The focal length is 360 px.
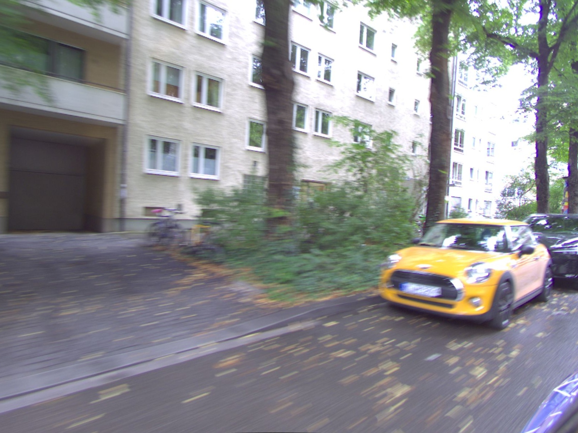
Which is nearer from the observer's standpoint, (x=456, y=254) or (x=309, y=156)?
(x=456, y=254)

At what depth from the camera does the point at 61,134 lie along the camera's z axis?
12.0 metres

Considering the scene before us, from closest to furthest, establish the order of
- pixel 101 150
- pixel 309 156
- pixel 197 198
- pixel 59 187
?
pixel 197 198 → pixel 101 150 → pixel 59 187 → pixel 309 156

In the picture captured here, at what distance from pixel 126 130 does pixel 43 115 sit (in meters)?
2.50

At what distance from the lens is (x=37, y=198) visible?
44.9 feet

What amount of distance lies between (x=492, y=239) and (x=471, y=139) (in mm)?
26822

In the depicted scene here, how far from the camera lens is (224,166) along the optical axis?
50.0 feet

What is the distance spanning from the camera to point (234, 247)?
26.7ft

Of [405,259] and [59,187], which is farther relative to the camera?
[59,187]

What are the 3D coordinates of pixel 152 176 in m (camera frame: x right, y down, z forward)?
(-5.12, -1.44, 13.29)

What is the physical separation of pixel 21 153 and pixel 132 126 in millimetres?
4564

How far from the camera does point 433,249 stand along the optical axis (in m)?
5.44

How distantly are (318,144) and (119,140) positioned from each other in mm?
9912

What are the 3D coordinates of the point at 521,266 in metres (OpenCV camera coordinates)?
(3.38, 0.69, 5.34)

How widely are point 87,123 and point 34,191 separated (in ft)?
13.7

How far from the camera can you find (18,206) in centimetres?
1326

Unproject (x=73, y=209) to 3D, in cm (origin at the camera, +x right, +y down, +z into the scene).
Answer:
(-889, -29, 1451)

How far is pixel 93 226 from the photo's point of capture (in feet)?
43.9

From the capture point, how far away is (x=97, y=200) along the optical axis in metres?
13.0

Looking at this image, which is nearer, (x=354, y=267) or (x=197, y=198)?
(x=354, y=267)

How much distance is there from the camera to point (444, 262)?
16.3 feet

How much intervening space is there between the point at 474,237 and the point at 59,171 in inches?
579

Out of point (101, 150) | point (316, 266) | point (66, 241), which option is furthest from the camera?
point (101, 150)
